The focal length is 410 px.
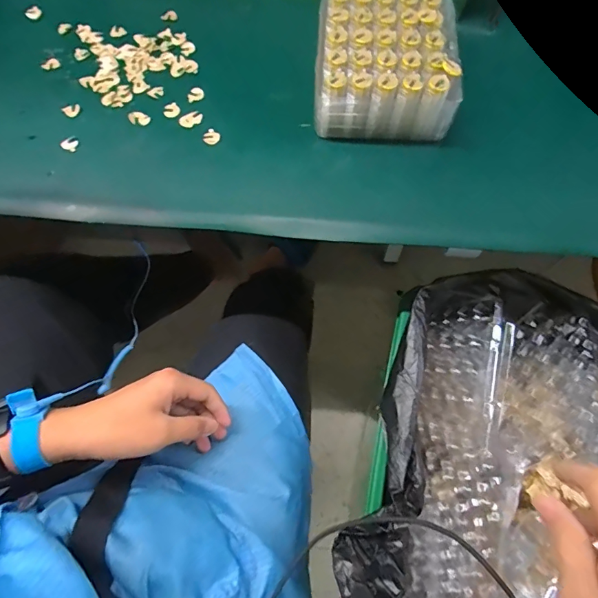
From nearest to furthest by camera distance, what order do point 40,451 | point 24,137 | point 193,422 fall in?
point 40,451
point 193,422
point 24,137

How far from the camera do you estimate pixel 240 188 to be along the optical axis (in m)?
0.426

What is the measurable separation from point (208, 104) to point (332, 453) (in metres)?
0.863

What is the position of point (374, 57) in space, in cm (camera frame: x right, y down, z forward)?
(7.9, -25.3, 40.7)

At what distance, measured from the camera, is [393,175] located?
1.455ft

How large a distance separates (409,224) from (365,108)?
0.433ft

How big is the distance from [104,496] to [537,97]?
64.6cm

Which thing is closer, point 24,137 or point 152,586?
point 152,586

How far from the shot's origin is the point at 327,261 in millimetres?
1113

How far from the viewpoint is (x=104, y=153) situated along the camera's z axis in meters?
0.454

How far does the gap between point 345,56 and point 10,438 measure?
1.538ft

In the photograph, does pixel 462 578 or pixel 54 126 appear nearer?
pixel 462 578

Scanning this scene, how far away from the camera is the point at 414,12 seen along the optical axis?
1.395 ft

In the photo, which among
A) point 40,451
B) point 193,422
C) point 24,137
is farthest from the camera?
point 24,137

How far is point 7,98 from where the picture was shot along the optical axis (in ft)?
1.570

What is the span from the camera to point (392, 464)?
42.1 cm

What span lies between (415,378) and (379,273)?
29.07 inches

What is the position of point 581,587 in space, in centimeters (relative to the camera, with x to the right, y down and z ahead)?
(14.0, 14.1, 20.9)

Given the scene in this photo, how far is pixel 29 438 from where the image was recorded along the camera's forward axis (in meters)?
0.350

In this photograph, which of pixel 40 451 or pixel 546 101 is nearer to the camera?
pixel 40 451

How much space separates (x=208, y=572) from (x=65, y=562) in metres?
0.135

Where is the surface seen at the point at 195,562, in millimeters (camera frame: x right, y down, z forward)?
(-90, 229, 376)

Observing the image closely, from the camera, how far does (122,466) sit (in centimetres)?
44.4
